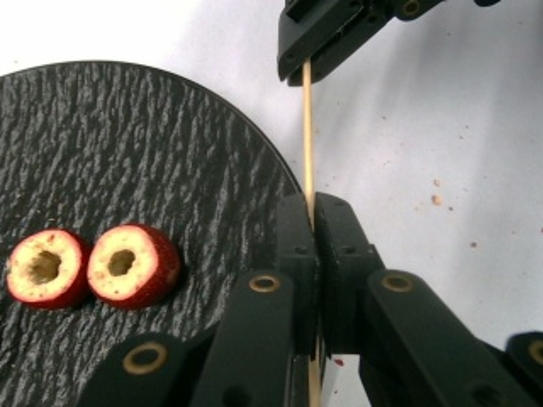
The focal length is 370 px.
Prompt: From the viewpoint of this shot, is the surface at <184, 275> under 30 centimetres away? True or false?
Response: true

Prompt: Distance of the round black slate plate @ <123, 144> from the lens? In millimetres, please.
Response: 158 millimetres

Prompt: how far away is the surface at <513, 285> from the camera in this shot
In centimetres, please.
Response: 14 centimetres

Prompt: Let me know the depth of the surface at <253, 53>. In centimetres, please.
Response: 19 centimetres

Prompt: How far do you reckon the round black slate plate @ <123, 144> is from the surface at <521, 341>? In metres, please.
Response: 0.15 metres

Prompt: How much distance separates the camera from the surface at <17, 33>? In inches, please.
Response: 8 inches

